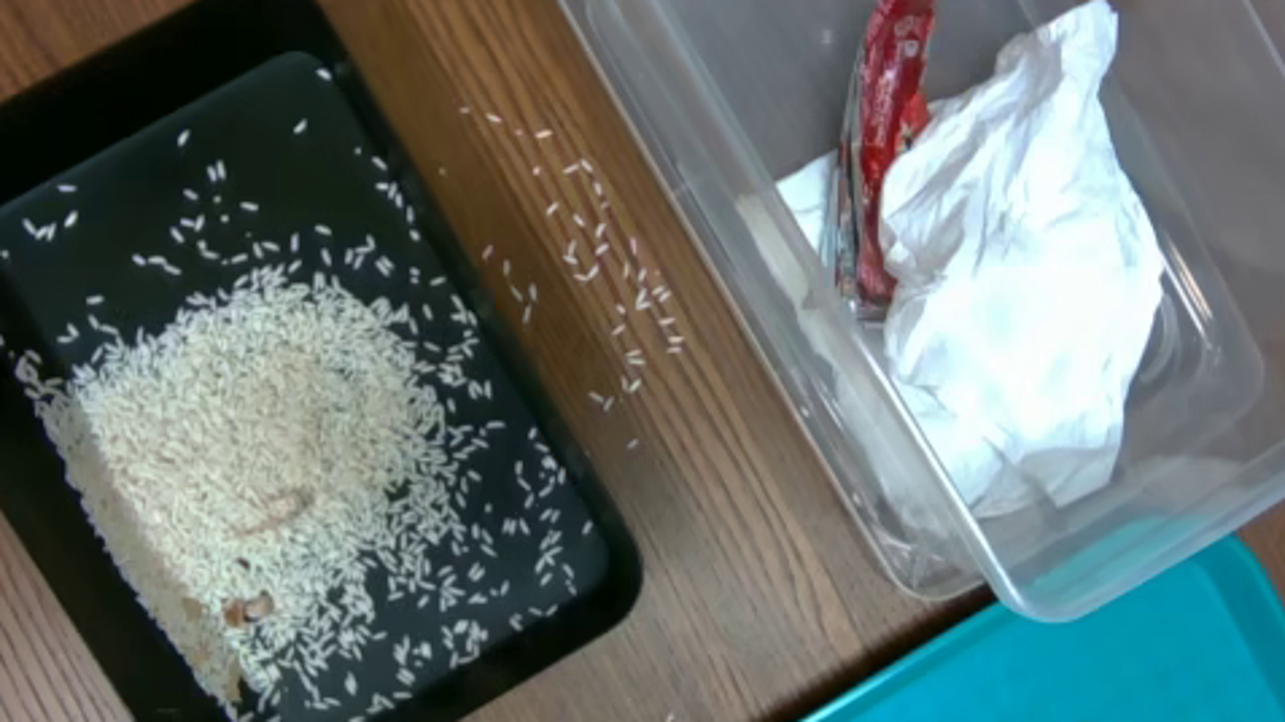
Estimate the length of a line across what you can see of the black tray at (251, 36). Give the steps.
True size ≈ 19.4 cm
Edge pixels: (19, 533), (469, 267)
Apparent size = sqrt((469 - 19)^2 + (533 - 267)^2) = 523 px
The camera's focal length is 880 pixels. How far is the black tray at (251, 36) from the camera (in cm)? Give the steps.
Distance from the camera = focal length * true size / apparent size = 880 * 19.4 / 523 = 32.6 cm
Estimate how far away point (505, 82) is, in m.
0.355
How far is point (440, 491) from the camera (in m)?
0.353
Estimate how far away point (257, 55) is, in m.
0.340
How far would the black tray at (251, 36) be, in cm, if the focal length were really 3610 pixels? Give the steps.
Distance from the camera = focal length * true size / apparent size = 3610 * 19.4 / 523 = 133.9 cm
